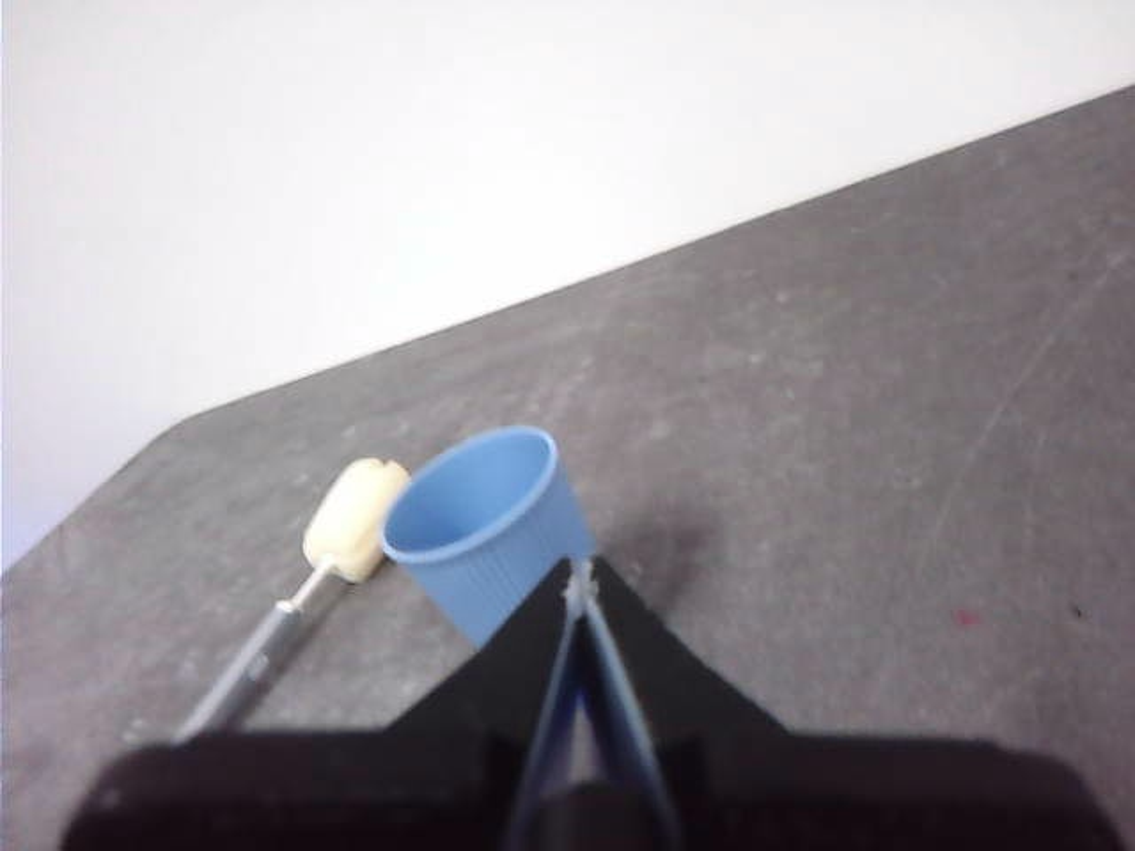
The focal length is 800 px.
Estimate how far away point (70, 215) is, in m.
0.898
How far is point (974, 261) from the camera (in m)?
0.519
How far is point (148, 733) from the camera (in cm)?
48.1
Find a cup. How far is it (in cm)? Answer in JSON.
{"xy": [458, 548], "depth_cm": 29.7}
